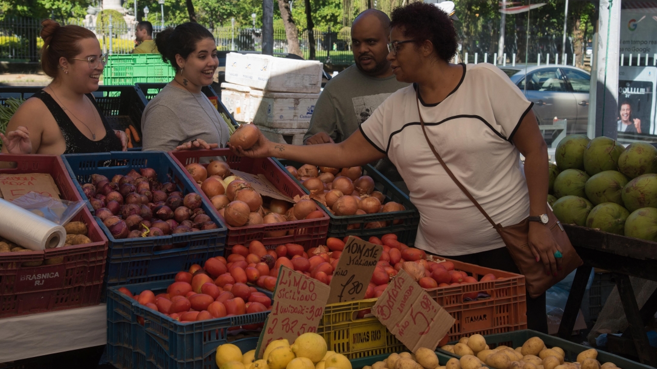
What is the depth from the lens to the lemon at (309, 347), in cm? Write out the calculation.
Edges: (291, 347), (327, 347)
Physical size across the view: about 12.2 cm
Apparent size = 327 - 291 = 36 px
Focal length: about 640 px
Distance from the camera = focal length * physical size / apparent size = 640 * 12.2 / 36 = 216.9 cm
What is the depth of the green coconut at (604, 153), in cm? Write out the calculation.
Edges: (584, 151), (623, 151)
Physical size across the view: about 24.4 cm
Apparent size = 623 - 584 = 39 px
Distance from the camera = focal length * physical size / apparent size = 640 * 24.4 / 39 = 400.4 cm
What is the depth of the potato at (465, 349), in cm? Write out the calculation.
Edges: (454, 352), (473, 352)
Physical size across the view: about 7.6 cm
Apparent size = 473 - 454 = 19 px
Distance from the camera = focal length * physical size / apparent size = 640 * 7.6 / 19 = 256.0 cm
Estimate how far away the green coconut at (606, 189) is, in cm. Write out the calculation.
Edges: (586, 182), (627, 182)
Physical size across the view: about 24.8 cm
Apparent size = 627 - 586 = 41 px
Distance from the camera = focal length * physical size / apparent size = 640 * 24.8 / 41 = 387.1 cm
